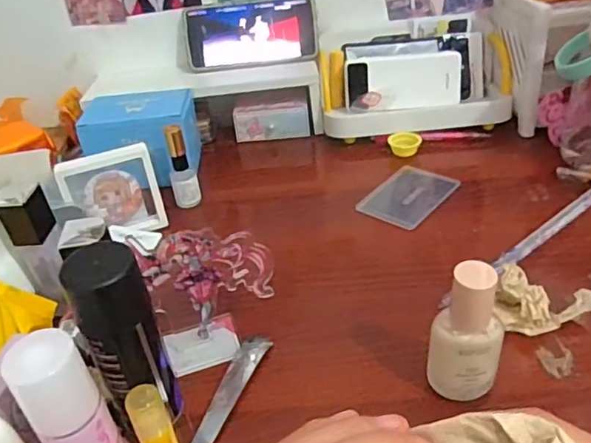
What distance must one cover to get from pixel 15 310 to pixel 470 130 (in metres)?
0.524

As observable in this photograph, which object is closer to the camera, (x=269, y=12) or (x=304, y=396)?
(x=304, y=396)

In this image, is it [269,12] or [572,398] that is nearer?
[572,398]

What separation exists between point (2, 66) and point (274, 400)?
65.9 cm

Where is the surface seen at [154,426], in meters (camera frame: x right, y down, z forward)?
(-0.085, 0.124, 0.340)

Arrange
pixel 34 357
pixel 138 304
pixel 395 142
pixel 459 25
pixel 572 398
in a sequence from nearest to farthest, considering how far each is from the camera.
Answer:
1. pixel 34 357
2. pixel 138 304
3. pixel 572 398
4. pixel 395 142
5. pixel 459 25

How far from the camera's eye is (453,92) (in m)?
0.704

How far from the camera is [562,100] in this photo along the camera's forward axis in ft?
2.009

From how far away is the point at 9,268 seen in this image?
46.1 cm

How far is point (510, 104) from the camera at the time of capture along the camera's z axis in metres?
0.676

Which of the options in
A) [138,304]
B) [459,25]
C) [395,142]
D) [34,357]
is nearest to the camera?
[34,357]

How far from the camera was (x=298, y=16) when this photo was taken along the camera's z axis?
27.58 inches

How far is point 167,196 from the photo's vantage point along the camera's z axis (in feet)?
1.990

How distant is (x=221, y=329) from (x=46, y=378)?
18.0cm

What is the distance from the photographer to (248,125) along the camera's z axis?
0.701 metres

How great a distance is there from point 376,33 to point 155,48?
0.291 m

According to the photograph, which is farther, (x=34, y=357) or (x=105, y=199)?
(x=105, y=199)

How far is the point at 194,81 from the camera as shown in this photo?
0.733 metres

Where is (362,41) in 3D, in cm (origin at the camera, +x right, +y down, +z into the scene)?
(8.9, -24.0, 73.5)

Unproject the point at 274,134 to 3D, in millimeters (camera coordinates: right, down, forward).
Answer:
(-28, -112, 714)

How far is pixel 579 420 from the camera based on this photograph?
36.9cm

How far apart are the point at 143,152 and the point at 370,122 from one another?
0.283m

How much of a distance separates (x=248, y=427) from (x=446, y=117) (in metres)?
0.444
